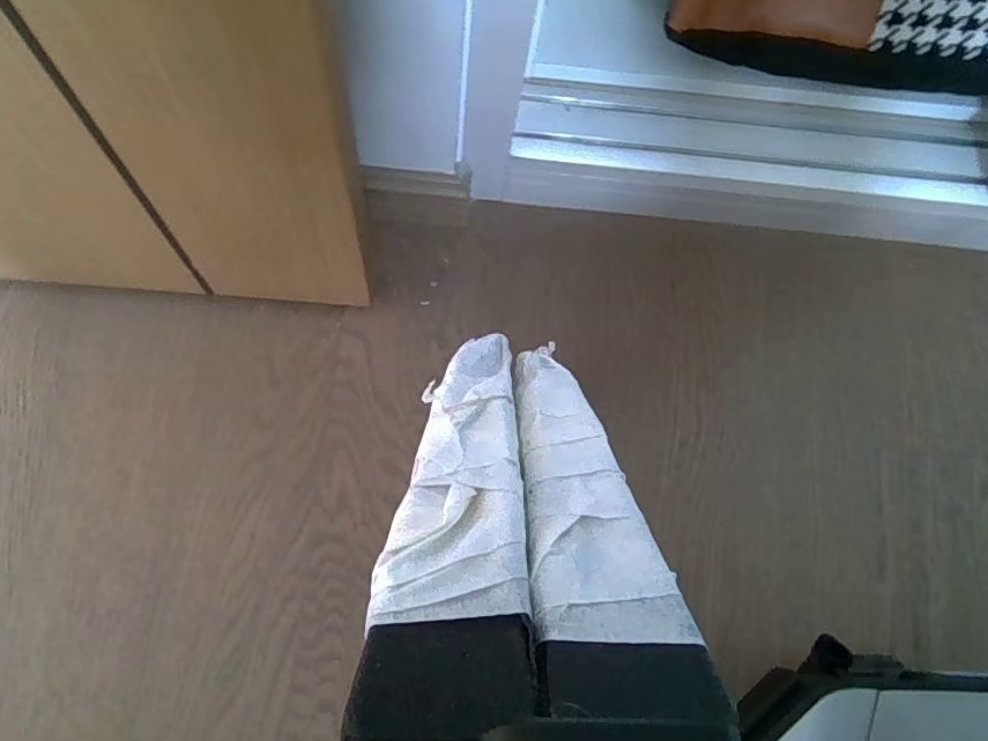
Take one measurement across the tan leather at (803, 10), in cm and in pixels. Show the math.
Real span ~ 18.3 cm
Endpoints: (670, 10), (878, 10)
Apparent span = 878 - 670 = 208 px
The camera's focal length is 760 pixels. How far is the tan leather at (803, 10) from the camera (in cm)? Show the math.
Depth = focal length * real span / apparent span = 760 * 18.3 / 208 = 66.9 cm
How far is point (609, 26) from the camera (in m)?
0.756
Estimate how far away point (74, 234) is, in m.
0.629
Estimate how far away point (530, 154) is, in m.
0.736
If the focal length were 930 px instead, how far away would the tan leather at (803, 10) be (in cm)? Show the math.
Depth = focal length * real span / apparent span = 930 * 18.3 / 208 = 81.8 cm
